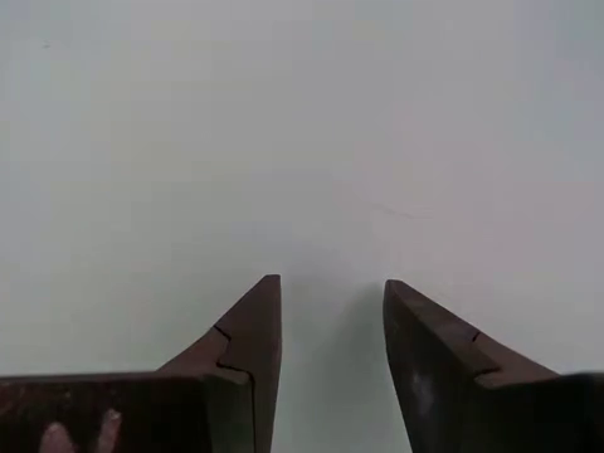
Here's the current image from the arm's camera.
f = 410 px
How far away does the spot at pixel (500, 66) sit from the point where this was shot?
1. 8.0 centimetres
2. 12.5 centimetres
2
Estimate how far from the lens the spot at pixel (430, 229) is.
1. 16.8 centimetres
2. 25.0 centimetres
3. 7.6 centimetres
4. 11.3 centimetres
4
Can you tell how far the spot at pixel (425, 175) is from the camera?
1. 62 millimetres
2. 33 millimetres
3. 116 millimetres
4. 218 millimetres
3
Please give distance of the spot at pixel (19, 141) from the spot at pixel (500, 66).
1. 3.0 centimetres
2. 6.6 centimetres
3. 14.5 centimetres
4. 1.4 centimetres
3
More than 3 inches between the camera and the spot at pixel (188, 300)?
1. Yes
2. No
1
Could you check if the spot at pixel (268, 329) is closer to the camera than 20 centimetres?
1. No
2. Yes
2
